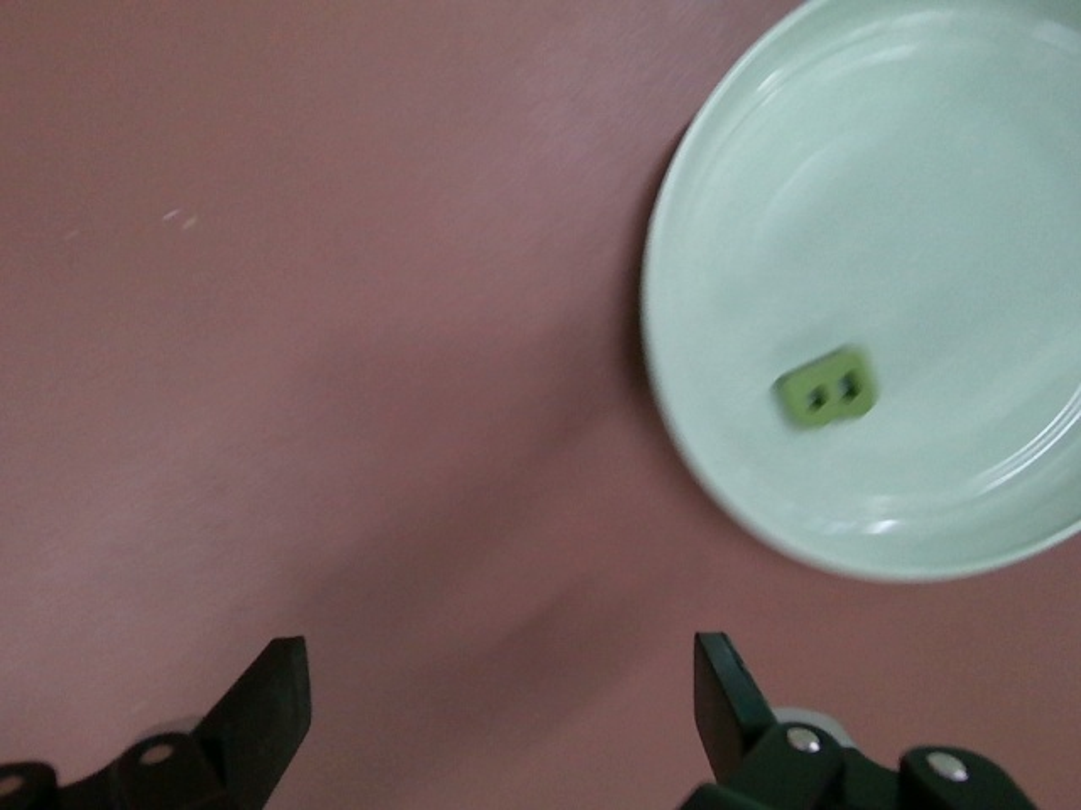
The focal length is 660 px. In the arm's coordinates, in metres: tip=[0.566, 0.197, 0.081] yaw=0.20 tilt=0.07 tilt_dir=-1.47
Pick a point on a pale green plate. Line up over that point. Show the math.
Pale green plate: at (872, 189)
Spot straight below the gripper: (514, 525)
Offset right in the image: about 0.125 m
Offset up in the image: about 0.120 m
Image right, in the arm's axes = (cos(yaw), sin(yaw)) = (cos(0.20), sin(0.20)) = (0.980, 0.199)
Image up, in the arm's axes = (-sin(yaw), cos(yaw)) = (-0.199, 0.980)
Move = offset right * image right + offset up * image up = 0.125 * (0.980, 0.199) + 0.120 * (-0.199, 0.980) = (0.099, 0.142) m
New position = tip + move = (0.566, 0.197) + (0.099, 0.142) = (0.665, 0.339) m
Distance to move = sqrt(0.099^2 + 0.142^2) = 0.173 m
Lined up already (within 0.02 m)? 0.173 >= 0.02, so no
